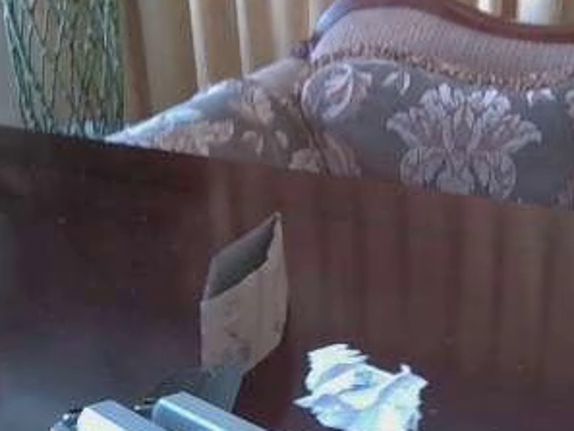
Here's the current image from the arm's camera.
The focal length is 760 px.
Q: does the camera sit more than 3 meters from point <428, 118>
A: no
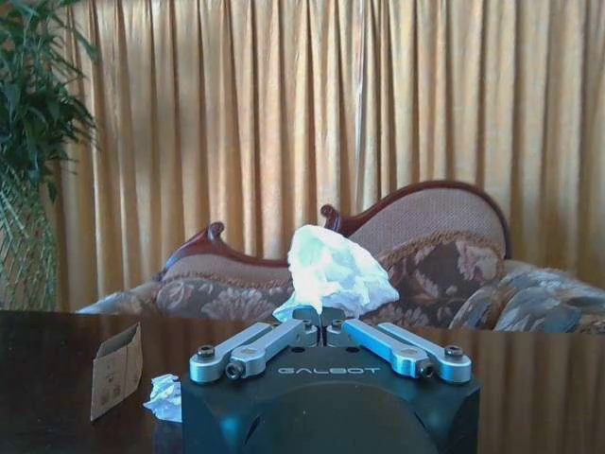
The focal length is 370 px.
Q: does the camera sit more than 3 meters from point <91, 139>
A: no
